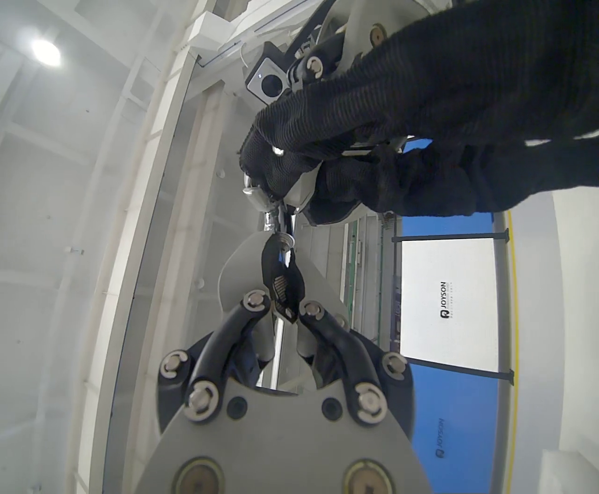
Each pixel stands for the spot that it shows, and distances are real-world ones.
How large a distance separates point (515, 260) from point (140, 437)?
5.10 metres

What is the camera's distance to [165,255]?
12.698ft

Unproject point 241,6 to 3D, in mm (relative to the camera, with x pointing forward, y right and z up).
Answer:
(3884, -836, 4600)

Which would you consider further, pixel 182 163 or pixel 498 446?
pixel 182 163

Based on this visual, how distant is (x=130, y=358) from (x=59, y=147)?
311.6 cm

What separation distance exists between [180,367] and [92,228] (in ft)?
14.03

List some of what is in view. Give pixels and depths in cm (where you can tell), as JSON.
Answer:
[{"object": "small silver metal padlock", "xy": [255, 193]}, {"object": "black-headed key", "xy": [282, 288], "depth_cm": 11.6}]

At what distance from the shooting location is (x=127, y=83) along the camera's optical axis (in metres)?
3.30

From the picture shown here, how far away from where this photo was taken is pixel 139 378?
3.27 meters

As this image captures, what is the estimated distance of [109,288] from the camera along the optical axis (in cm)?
321.2

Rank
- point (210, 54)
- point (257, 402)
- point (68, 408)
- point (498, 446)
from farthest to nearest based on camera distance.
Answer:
point (210, 54) > point (68, 408) > point (498, 446) > point (257, 402)

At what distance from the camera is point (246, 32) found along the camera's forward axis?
303.1cm

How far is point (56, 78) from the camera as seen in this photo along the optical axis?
2.56 meters

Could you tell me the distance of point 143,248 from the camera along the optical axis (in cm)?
337.6

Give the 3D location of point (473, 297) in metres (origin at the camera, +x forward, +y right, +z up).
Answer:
(2.310, 2.009, -0.506)

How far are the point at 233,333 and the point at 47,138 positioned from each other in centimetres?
427.6

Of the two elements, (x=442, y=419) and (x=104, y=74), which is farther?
(x=104, y=74)

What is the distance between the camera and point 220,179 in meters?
4.59
